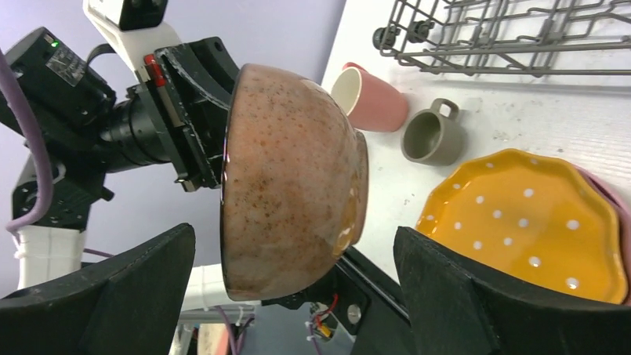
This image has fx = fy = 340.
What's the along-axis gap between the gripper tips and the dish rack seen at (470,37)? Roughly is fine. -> 35cm
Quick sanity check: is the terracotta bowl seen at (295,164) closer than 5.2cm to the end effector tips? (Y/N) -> Y
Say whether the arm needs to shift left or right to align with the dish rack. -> Right
